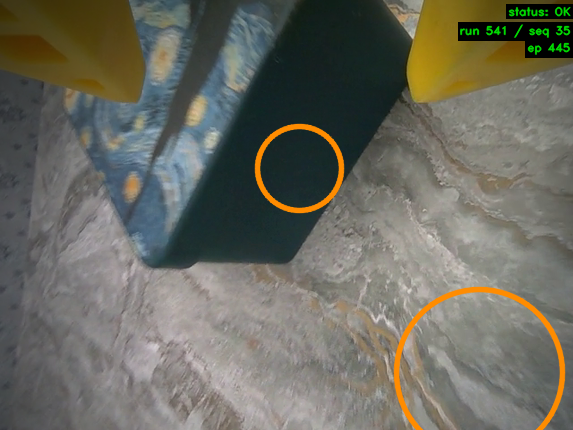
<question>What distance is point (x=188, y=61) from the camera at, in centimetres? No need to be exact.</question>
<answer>13</answer>
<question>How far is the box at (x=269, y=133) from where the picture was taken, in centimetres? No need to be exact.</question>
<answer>12</answer>
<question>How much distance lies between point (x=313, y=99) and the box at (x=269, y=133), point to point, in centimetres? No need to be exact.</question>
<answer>2</answer>
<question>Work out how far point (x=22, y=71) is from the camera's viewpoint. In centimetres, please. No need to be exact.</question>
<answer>7</answer>
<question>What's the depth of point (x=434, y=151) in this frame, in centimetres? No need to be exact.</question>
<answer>14</answer>
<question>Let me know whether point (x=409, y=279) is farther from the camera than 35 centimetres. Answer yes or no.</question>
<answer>no</answer>
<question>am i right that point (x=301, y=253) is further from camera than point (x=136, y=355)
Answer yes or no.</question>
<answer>no</answer>
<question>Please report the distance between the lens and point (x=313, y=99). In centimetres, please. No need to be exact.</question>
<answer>12</answer>
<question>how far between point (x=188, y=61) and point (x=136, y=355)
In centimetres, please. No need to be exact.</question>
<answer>23</answer>
